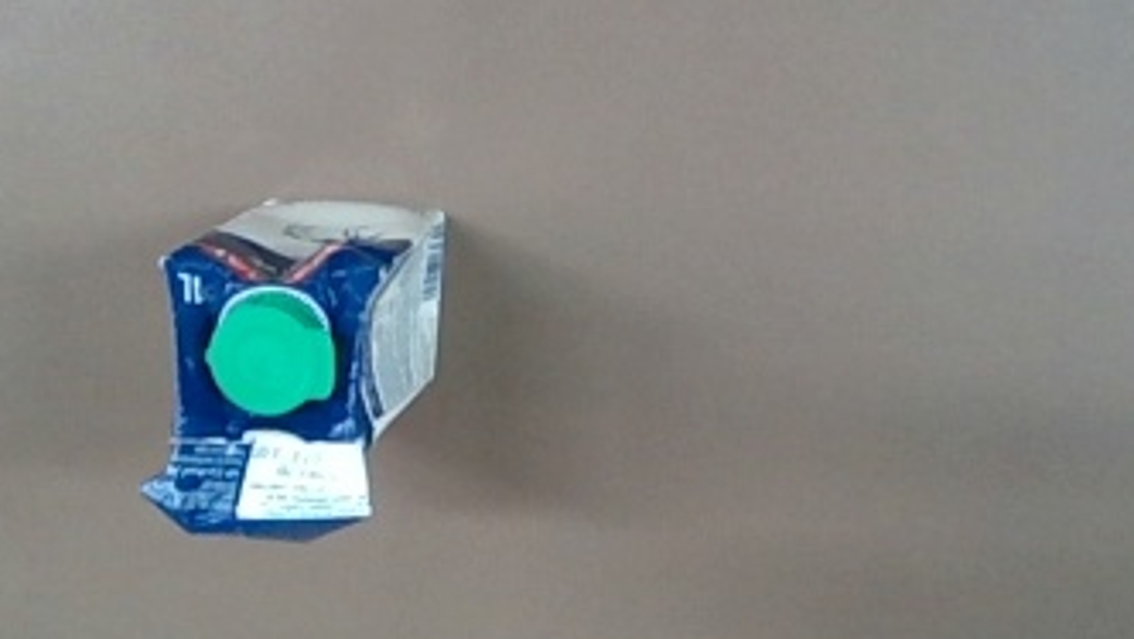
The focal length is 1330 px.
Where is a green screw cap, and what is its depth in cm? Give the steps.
Location: (274, 363)
Edge pixels: (206, 351), (336, 351)
Apparent size = 336 − 206 = 130 px
True size ≈ 3.4 cm
Depth = focal length × true size / apparent size = 1330 × 3.4 / 130 = 34.8 cm
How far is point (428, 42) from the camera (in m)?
0.535
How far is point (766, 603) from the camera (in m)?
0.555
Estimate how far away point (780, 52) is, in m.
0.535
